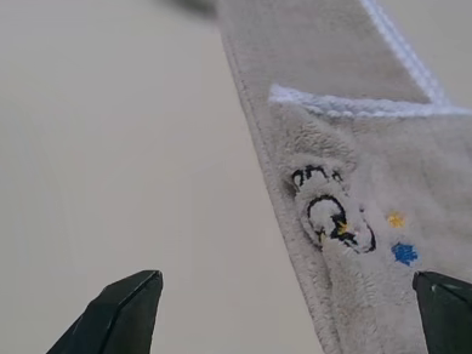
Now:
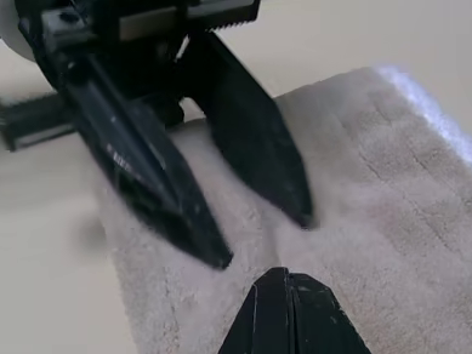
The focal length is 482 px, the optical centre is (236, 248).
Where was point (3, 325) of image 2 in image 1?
[113, 114]
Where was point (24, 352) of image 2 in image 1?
[129, 128]
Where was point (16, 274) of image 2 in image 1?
[119, 90]
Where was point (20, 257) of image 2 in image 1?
[120, 81]
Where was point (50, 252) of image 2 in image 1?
[139, 81]
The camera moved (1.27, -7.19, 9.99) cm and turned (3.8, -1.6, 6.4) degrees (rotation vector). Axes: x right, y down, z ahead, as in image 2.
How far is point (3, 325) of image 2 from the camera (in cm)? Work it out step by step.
In image 1: (113, 114)
Lens distortion: small
With the camera's turn undone = (113, 114) rotated by (-3.8, 1.6, -6.4) degrees = (117, 162)
Parallax in y = 162 - 325 = -163 px
Pixels from centre = 162 - 248 = -86 px
Depth = (focal length * move down - pixels from centre * move ahead) / parallax = (482 * (-7.19) - (-86) * 9.99) / (-163) = (-3465.58 - (-859.14)) / (-163) = -2606.44 / (-163) = 16.0 cm
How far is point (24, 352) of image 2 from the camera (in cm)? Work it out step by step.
In image 1: (129, 128)
Lens distortion: small
With the camera's turn undone = (129, 128) rotated by (-3.8, 1.6, -6.4) degrees = (134, 174)
Parallax in y = 174 - 352 = -178 px
Pixels from centre = 174 - 248 = -74 px
Depth = (focal length * move down - pixels from centre * move ahead) / parallax = (482 * (-7.19) - (-74) * 9.99) / (-178) = (-3465.58 - (-739.26)) / (-178) = -2726.32 / (-178) = 15.3 cm
